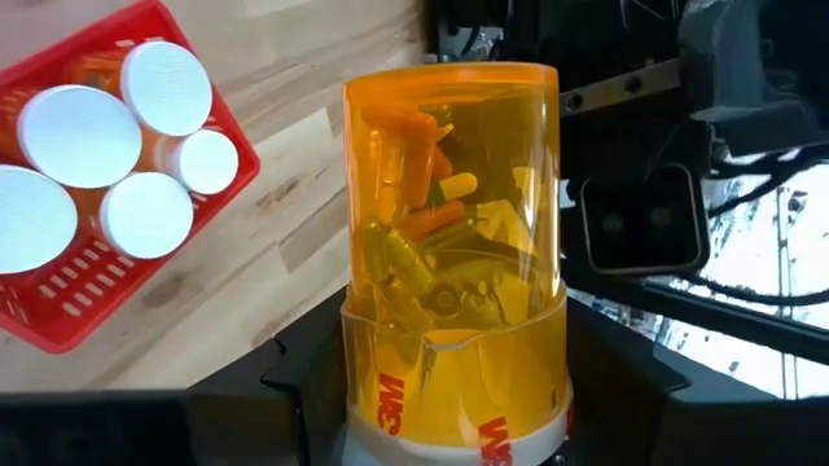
- Work out how the tool tip must move in its own frame to touch the pill bottle located at (197, 157).
- Left 13.1 cm, then up 1.8 cm, then forward 13.3 cm
- Is the separation between the red basket located at (58, 299) and the tool tip below 9 cm? Answer yes or no.
- No
- In the gripper's frame, where vertically is the round white cap located at (165, 82) compared with the gripper's line of pointing?
- Up 5.7 cm
- The round white cap located at (165, 82): still ahead of the fingertips after they advance 10 cm in the direction they face? Answer yes or no.
- Yes
- State the lateral offset of the round white cap located at (165, 82) with respect to the gripper tips.
- Left 13.7 cm
